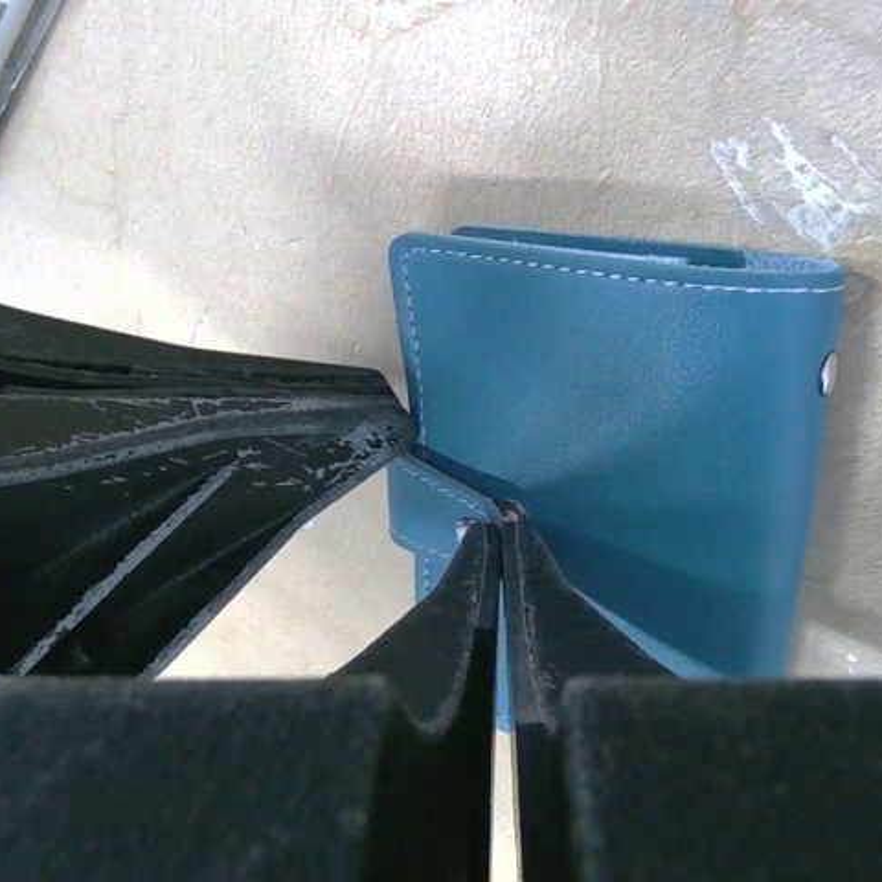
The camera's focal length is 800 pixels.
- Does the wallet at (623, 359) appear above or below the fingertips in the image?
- The wallet at (623, 359) appears above the fingertips in the image.
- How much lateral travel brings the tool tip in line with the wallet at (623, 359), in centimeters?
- That's 2.0 centimeters to the right.
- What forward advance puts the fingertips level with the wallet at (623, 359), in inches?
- Estimated 0.4 inches.
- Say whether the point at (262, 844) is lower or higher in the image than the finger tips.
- In the image, the point at (262, 844) appears lower than the finger tips.
